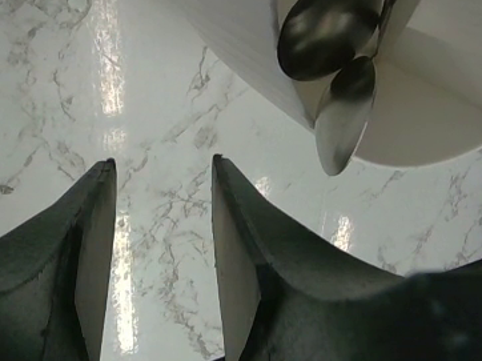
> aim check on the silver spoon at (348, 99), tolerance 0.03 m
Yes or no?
no
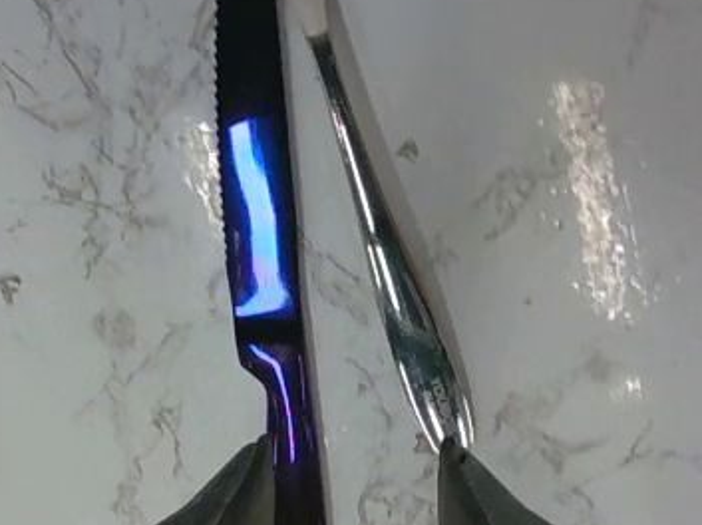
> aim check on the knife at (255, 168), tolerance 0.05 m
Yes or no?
yes
